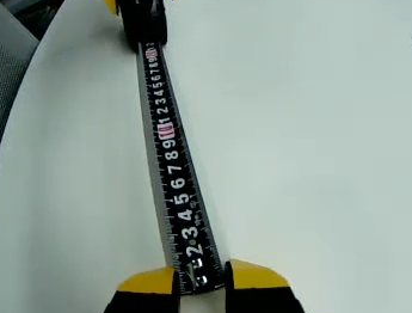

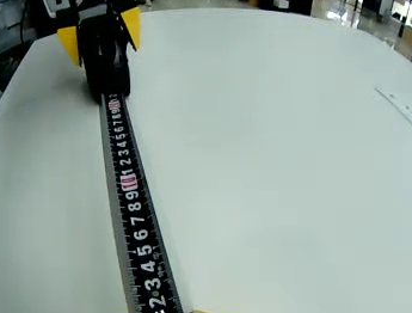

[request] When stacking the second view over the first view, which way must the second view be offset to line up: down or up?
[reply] up
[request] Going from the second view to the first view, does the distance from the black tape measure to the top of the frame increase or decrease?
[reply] decrease
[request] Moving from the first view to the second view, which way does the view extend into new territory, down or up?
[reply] up
